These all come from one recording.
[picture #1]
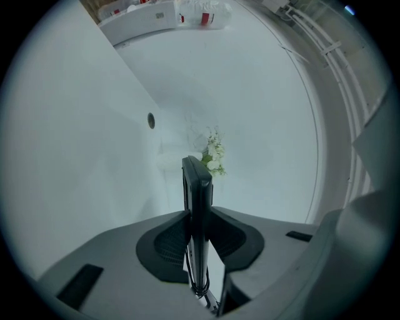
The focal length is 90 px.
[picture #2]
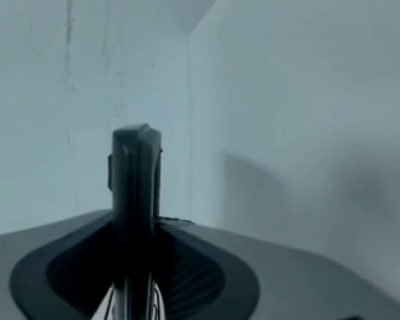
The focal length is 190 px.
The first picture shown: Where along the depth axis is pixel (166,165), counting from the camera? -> 0.406 m or so.
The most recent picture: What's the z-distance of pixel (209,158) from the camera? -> 0.411 m.
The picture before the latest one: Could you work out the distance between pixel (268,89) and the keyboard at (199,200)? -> About 0.859 m.
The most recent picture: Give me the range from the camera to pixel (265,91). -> It's about 0.229 m away.
